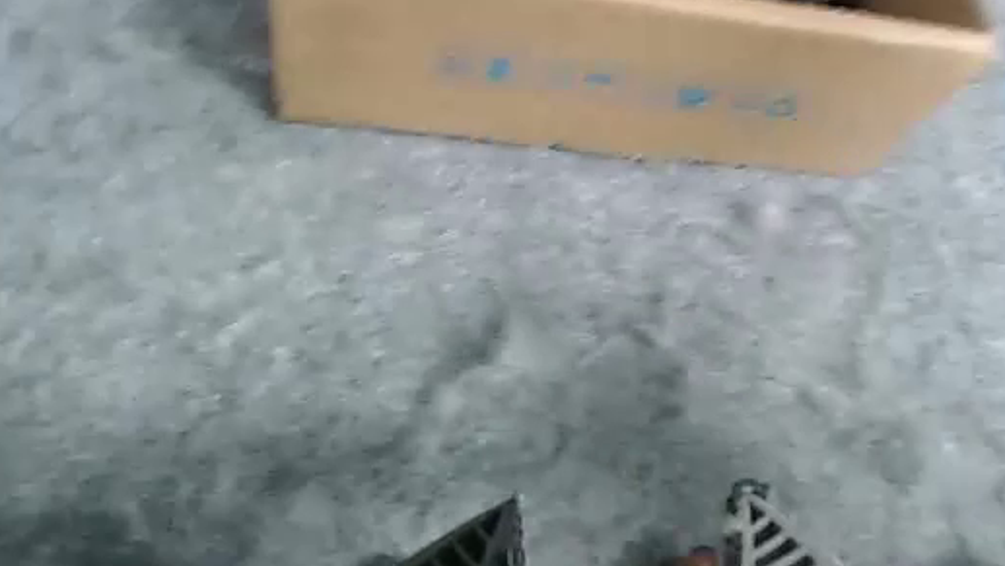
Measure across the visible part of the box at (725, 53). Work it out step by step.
Physical size ≈ 14.9 cm
Opposite edges: (273, 53), (990, 53)
Size in the image = 990 - 273 = 717 px
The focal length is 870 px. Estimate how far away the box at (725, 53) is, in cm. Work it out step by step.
Depth = focal length * physical size / size in the image = 870 * 14.9 / 717 = 18.1 cm
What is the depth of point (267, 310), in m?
0.185
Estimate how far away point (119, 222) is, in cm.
18.4
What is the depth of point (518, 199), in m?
0.208
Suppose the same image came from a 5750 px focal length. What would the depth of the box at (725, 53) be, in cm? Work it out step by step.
Depth = focal length * physical size / size in the image = 5750 * 14.9 / 717 = 119.5 cm
